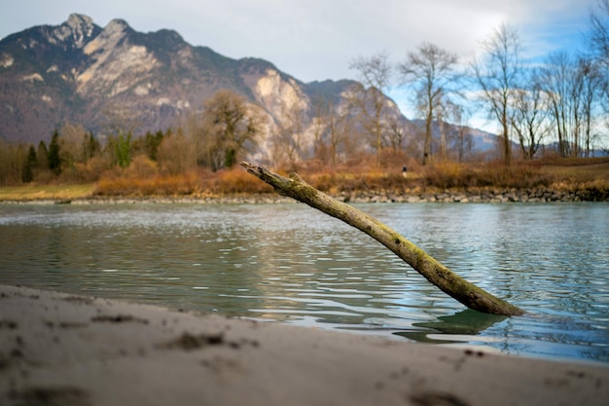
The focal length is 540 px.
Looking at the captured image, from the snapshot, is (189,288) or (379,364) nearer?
(379,364)

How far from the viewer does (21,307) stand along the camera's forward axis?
3340 millimetres

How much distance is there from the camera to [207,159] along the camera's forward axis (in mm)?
71625

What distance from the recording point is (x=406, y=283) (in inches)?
332

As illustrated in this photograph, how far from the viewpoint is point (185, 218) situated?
26.8 m

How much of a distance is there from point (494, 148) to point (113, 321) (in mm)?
79897

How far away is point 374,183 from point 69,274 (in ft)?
127

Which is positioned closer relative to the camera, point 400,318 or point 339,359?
point 339,359

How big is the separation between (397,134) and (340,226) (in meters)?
57.2

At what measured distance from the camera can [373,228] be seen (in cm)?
605

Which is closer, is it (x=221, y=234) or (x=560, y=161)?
(x=221, y=234)

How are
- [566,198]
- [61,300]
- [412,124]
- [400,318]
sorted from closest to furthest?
[61,300]
[400,318]
[566,198]
[412,124]

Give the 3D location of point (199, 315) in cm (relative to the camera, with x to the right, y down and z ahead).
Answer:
(-64, 69, 332)

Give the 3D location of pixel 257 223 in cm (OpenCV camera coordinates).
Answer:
(-198, 86, 2267)

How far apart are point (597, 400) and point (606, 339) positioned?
328cm

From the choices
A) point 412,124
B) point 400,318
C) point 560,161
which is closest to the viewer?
point 400,318

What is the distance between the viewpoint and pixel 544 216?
2277 centimetres

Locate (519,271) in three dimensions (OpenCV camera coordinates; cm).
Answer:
(377, 120, 949)

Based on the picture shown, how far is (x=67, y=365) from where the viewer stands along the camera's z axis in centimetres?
228

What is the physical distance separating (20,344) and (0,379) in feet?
1.48

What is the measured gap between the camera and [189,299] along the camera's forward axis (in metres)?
7.18

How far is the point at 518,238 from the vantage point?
14953 mm

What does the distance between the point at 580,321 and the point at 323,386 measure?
15.2 feet
